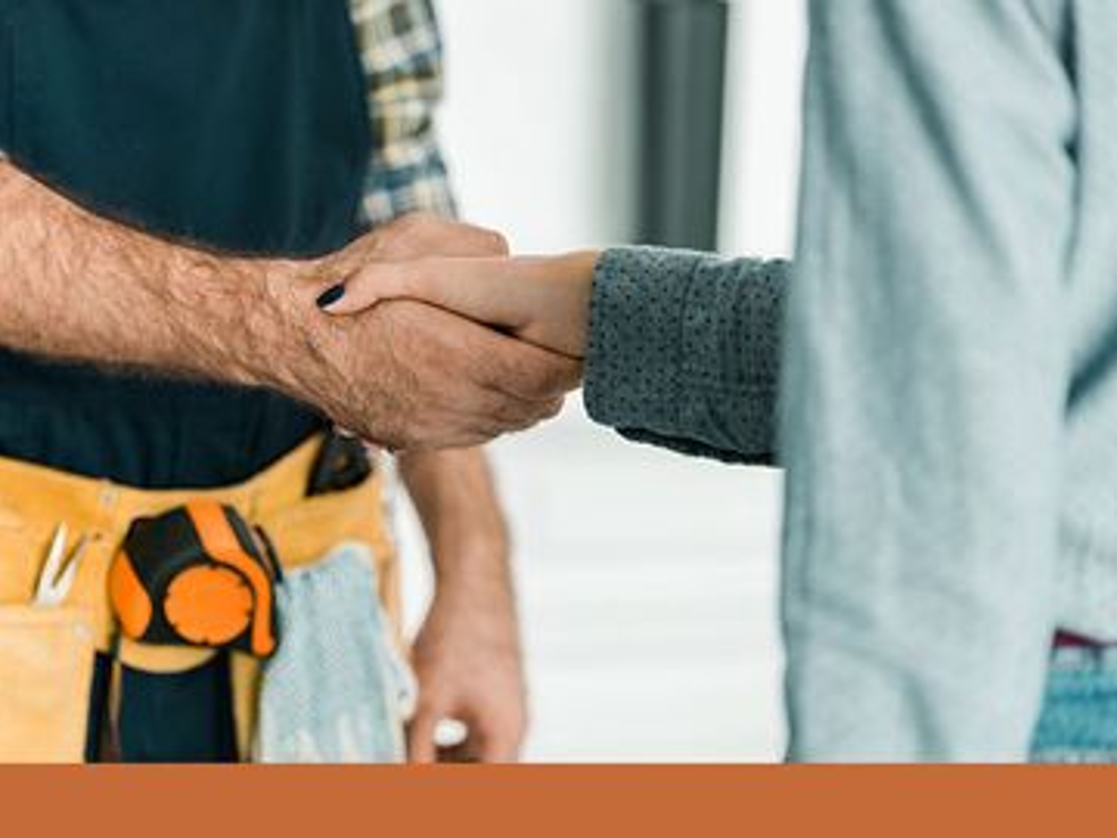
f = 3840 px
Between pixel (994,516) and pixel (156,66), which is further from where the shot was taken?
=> pixel (156,66)
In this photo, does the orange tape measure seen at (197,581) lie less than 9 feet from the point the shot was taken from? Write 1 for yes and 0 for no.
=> 1
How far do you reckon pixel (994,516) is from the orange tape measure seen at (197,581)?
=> ~1.9 feet
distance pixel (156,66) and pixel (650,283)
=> ~1.2 feet
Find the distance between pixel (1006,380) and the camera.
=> ~4.5 feet
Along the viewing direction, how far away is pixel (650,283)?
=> ~5.3 feet
